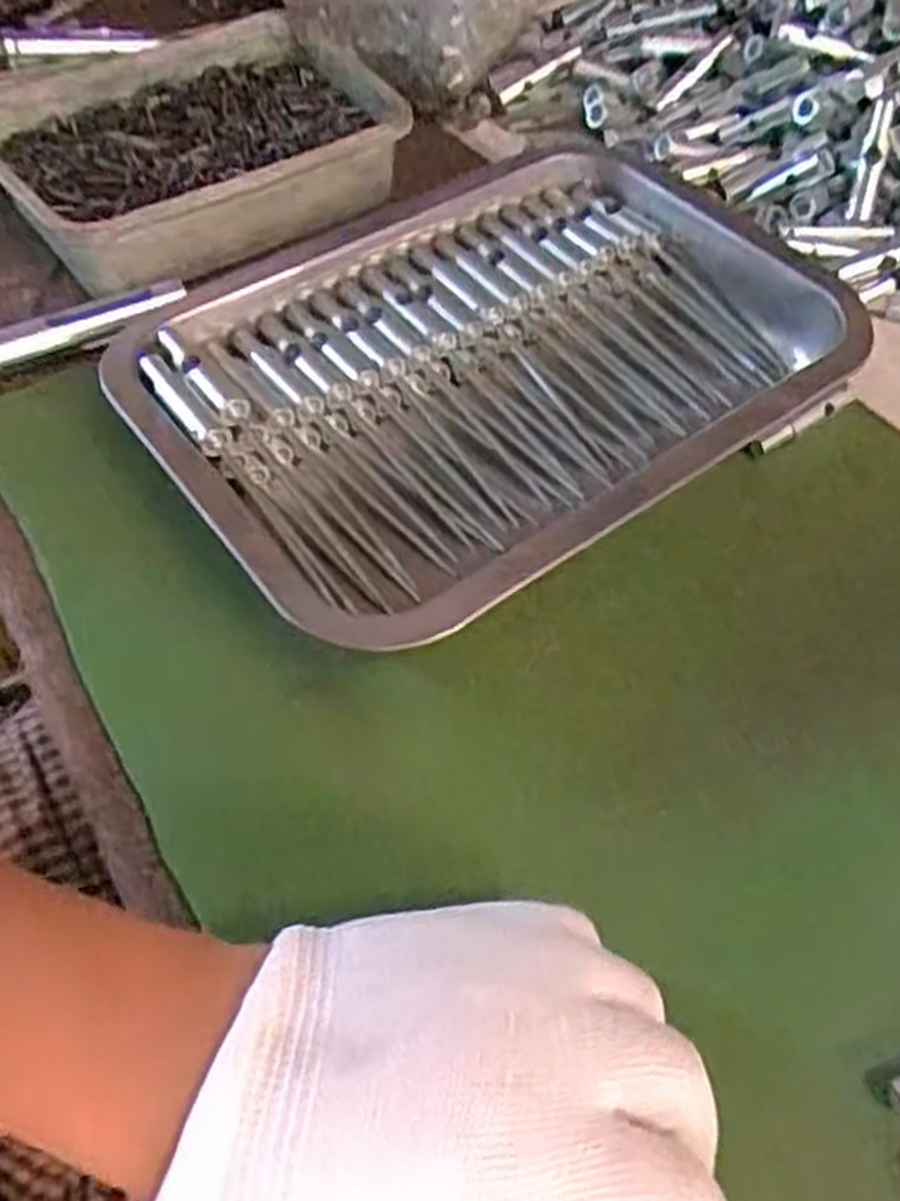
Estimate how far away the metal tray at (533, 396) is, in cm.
38.4
